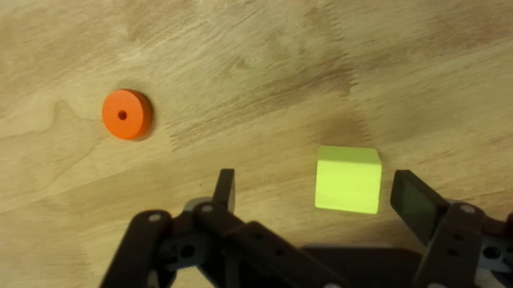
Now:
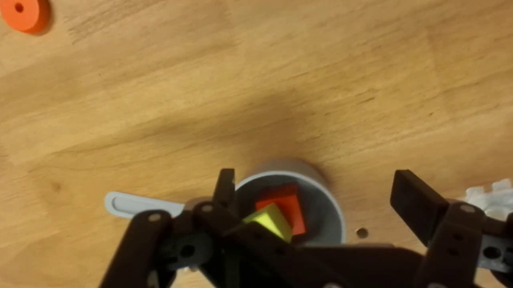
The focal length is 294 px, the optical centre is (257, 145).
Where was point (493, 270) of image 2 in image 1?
on the gripper
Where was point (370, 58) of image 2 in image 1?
out of view
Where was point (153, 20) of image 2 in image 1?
[268, 128]
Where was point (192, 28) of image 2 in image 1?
[315, 139]
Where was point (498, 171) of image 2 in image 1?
out of view
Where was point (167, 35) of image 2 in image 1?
[284, 145]
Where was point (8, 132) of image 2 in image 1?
[94, 239]
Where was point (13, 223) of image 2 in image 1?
out of view
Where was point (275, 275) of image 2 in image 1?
on the gripper
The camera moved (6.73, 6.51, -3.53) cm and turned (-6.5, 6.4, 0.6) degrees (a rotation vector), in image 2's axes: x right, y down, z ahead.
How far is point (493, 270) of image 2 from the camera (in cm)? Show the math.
In image 1: it moves with the camera, so can't triangulate
Estimated depth ≈ 11.5 cm
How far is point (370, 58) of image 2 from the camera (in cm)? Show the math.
In image 1: out of view, so can't triangulate
Estimated depth ≈ 21.7 cm
